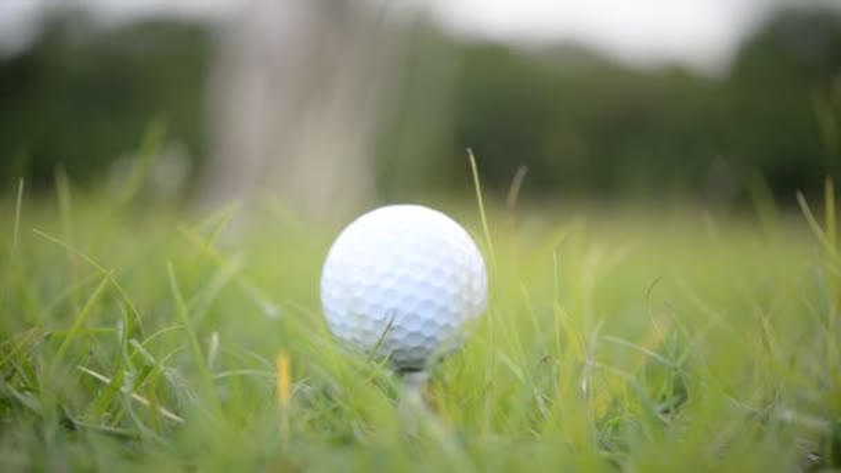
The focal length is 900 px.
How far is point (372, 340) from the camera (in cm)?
23.4
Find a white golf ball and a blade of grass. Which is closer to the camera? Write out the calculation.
White golf ball: at (403, 284), depth ~ 23.6 cm
Blade of grass: at (192, 340), depth ~ 21.0 cm
Comparison: 21.0 < 23.6
Answer: blade of grass
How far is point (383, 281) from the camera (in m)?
0.236
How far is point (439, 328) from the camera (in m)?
0.235
